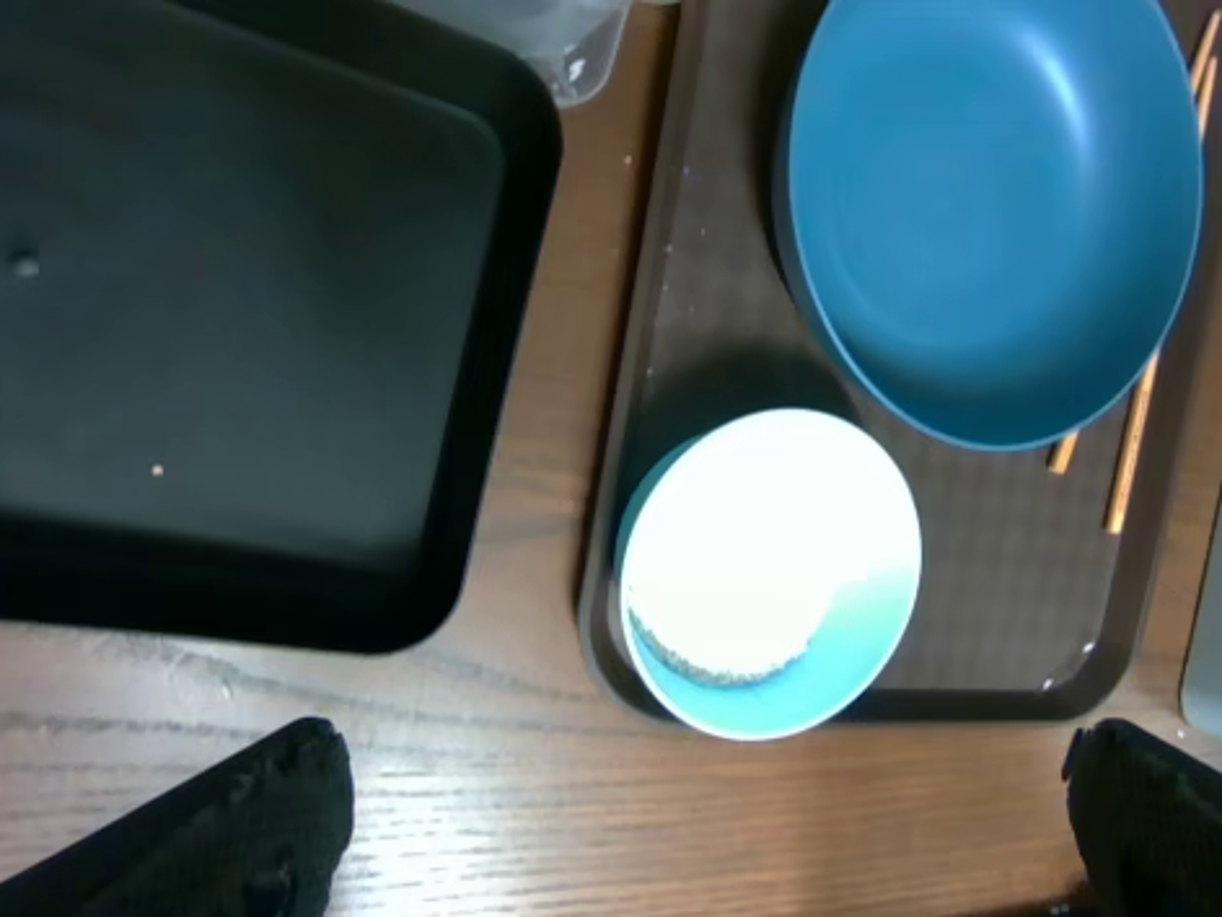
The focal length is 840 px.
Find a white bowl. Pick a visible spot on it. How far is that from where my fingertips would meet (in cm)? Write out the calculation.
Where the fingertips would meet: pixel (698, 765), depth ≈ 9.5 cm
White bowl: pixel (772, 576), depth ≈ 33.5 cm
Forward = object depth - fingertip depth = 33.5 - 9.5 = 24.0 cm
Right of the fingertips ≈ 2.7 cm
Down from the fingertips ≈ 1.0 cm
Distance = sqrt(forward^2 + right^2 + down^2) = sqrt(24.0^2 + 2.7^2 + 1.0^2) = 24.2 cm
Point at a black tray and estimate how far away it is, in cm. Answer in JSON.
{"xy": [159, 309], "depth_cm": 25.2}
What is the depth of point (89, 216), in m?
0.242
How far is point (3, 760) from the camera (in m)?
0.252
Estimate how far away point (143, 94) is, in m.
0.243
